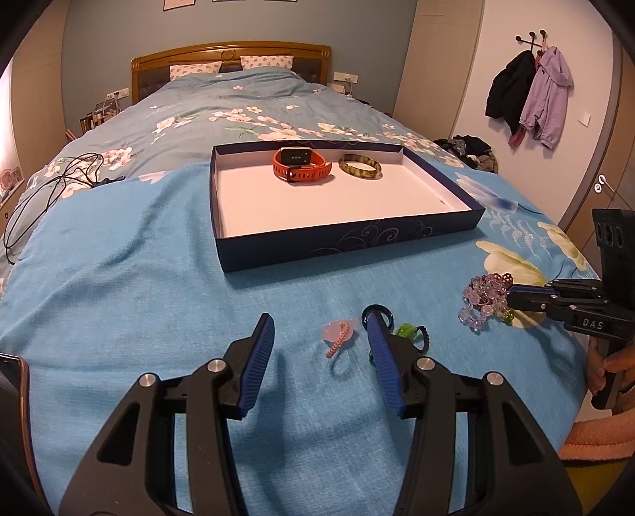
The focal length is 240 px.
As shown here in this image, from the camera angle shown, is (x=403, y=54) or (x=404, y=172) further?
(x=403, y=54)

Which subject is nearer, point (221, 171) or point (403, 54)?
point (221, 171)

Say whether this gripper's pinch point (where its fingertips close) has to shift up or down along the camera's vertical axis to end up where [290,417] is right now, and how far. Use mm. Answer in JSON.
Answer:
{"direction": "down", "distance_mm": 49}

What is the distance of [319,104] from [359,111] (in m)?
0.21

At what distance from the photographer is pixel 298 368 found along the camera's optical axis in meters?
0.13

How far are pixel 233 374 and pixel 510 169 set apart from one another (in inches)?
75.47

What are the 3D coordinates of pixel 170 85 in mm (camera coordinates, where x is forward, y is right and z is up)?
(1239, -1129, 1277)

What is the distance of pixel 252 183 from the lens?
0.856 ft

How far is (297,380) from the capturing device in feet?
0.40

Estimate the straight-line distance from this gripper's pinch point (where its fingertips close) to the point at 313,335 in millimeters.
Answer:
20

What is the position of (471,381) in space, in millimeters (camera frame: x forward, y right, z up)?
(66, 54, -45)

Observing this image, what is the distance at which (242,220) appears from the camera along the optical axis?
0.697 feet

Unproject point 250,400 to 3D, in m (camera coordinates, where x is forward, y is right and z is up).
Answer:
(0.070, -0.024, -0.049)

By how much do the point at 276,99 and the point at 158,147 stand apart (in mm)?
983

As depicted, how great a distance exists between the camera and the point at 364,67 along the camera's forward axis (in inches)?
74.24

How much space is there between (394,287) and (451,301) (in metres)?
0.05

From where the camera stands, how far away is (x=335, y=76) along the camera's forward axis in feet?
6.22

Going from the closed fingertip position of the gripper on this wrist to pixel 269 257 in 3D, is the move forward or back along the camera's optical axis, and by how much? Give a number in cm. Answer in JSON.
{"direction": "forward", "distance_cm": 4.4}

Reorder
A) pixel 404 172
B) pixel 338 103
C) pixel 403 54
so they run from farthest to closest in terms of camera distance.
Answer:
pixel 403 54, pixel 338 103, pixel 404 172

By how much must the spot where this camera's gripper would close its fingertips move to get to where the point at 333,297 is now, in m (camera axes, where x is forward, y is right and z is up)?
(0.038, 0.010, 0.006)

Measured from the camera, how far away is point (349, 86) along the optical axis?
2013mm

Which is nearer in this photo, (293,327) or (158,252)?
(293,327)

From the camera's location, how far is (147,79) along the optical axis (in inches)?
49.11

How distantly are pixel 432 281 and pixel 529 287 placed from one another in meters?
0.10

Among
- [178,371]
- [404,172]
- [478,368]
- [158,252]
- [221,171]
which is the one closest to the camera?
[178,371]

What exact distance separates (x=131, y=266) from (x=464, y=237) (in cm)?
33.4

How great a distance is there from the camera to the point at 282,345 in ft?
0.45
